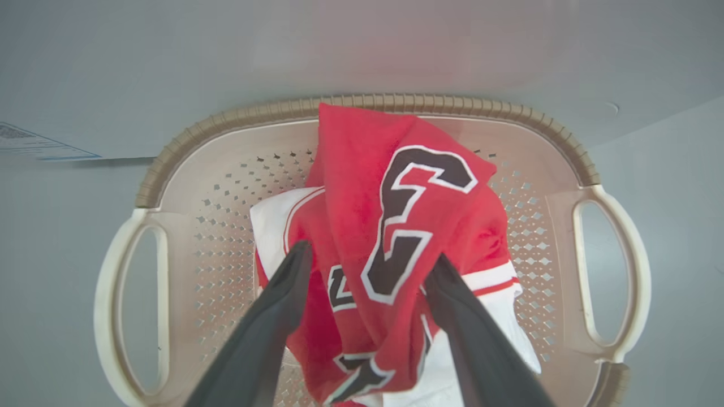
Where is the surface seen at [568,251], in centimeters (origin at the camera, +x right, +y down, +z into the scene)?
(13.0, 3.4, 17.5)

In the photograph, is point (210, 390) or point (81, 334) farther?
point (81, 334)

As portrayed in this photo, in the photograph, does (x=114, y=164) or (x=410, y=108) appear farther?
(x=114, y=164)

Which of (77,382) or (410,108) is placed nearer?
(410,108)

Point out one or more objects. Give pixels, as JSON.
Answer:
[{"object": "blue-edged sticker", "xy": [33, 144]}]

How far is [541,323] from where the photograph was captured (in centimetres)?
19.2

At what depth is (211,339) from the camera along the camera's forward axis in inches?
7.79

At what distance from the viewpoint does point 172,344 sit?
0.538 feet

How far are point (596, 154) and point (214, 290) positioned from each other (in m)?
0.430

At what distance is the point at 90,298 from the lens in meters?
0.258

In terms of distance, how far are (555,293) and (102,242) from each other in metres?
0.395

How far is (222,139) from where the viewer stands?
0.568 feet

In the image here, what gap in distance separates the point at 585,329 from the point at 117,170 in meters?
0.413

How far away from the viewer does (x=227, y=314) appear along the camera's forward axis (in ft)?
0.728

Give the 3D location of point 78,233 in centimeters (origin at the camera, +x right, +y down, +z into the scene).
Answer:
(-28.2, 3.4, 26.4)

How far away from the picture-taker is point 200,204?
7.56 inches

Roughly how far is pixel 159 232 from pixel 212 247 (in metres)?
0.051

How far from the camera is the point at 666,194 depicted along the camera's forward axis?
0.333m
